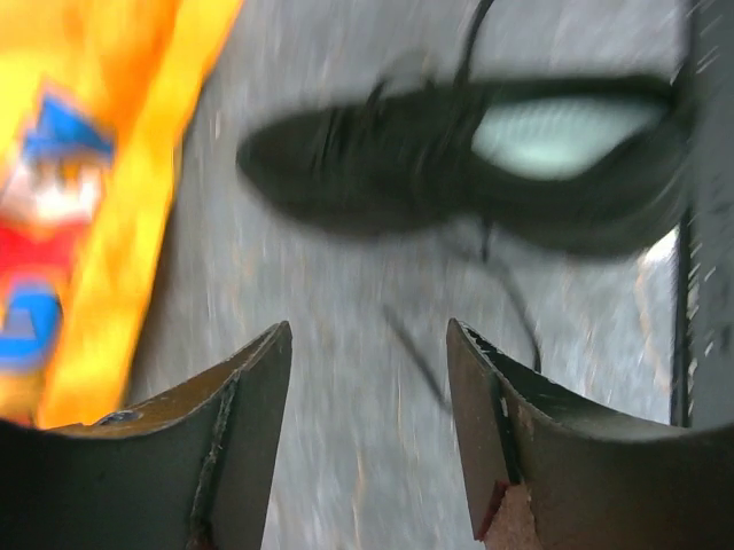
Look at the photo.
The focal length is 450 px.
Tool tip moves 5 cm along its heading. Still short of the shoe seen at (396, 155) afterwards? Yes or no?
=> Yes
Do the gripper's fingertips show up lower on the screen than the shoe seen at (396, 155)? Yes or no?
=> Yes
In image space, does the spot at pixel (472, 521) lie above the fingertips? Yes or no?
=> No
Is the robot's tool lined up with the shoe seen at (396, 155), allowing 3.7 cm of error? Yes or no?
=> Yes
